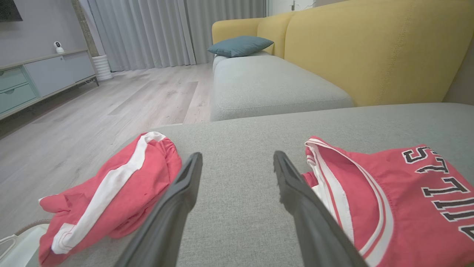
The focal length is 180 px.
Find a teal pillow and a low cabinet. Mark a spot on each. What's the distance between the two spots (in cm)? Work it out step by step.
Teal pillow: pixel (239, 45), depth ≈ 160.5 cm
Low cabinet: pixel (40, 77), depth ≈ 166.6 cm
Offset in the image plane ≈ 195.8 cm
Depth offset = 166.6 − 160.5 = 6.1 cm
Distance = √(offset in the image plane² + depth offset²) = √(195.8² + 6.1²) = 195.9 cm
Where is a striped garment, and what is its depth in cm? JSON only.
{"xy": [110, 196], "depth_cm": 21.9}
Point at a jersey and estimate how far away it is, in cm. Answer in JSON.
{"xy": [388, 200], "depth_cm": 20.5}
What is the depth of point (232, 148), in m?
0.365
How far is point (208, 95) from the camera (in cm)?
184.7
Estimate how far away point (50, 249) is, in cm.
19.5
